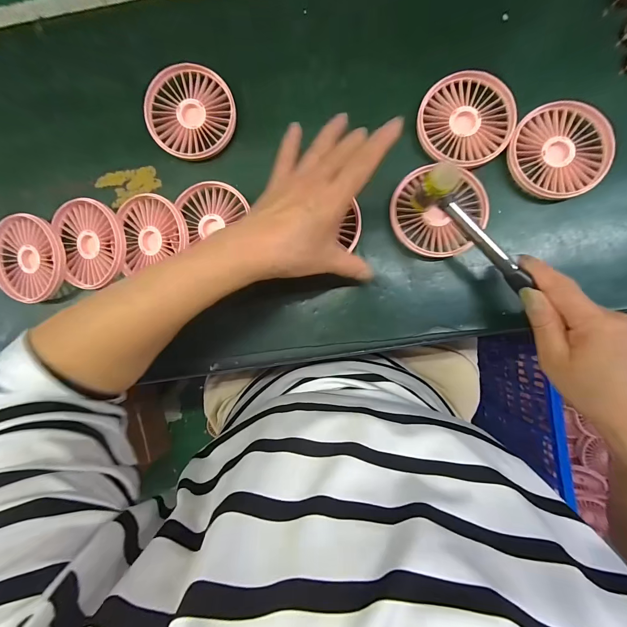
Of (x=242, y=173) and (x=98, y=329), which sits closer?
(x=98, y=329)

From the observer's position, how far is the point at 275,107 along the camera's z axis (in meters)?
0.317

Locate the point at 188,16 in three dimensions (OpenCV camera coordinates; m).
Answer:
(-0.128, -0.302, 0.311)

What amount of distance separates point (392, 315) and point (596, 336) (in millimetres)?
153

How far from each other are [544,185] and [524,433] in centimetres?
67.1

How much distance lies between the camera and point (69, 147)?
1.083 feet

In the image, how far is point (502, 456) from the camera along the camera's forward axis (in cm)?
23.6

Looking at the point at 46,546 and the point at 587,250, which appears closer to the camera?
the point at 46,546

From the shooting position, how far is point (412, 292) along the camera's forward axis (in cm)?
30.5

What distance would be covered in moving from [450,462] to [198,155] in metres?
0.360

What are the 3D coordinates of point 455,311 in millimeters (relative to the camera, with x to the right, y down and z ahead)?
(141, -2, 305)

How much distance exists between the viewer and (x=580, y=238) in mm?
293

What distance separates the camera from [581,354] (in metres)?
0.224

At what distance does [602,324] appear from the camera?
0.717 ft

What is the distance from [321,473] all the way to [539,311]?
0.211 m

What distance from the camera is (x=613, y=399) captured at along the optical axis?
0.714 feet

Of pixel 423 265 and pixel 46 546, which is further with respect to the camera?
pixel 423 265

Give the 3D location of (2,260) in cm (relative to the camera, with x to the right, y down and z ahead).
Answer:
(-33.4, -5.7, 32.9)

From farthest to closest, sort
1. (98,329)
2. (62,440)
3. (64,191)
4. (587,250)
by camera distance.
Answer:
(64,191) > (587,250) > (98,329) > (62,440)

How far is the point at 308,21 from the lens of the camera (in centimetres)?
31.5

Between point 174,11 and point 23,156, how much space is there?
223 mm

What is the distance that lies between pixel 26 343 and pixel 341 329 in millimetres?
247

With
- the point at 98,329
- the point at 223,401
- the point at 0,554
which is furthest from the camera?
the point at 223,401
